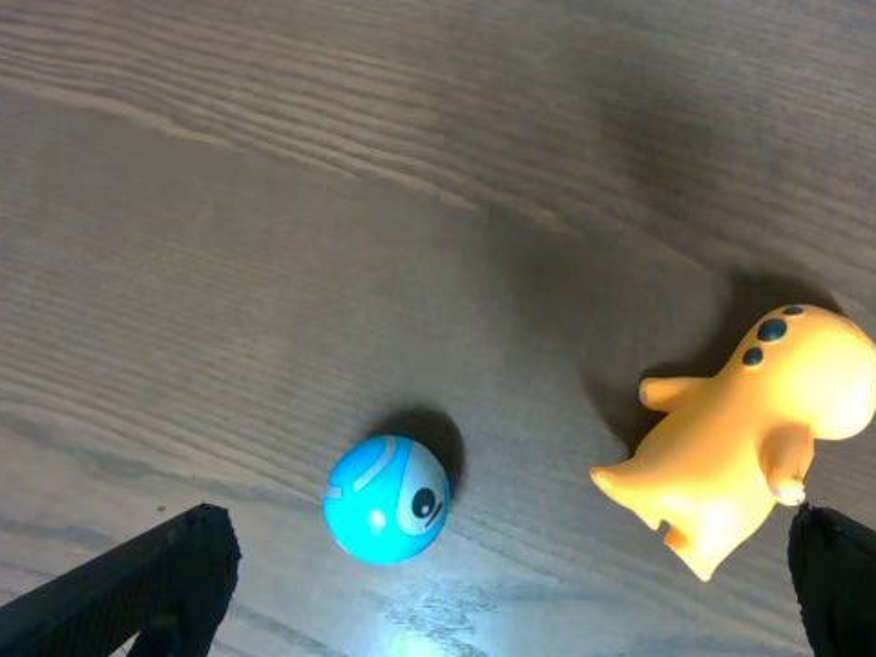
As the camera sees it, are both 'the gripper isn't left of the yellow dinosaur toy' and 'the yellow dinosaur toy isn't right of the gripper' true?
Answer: no
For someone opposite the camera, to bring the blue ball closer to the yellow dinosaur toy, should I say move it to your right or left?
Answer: left
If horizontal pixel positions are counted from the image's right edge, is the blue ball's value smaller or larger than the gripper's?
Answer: larger
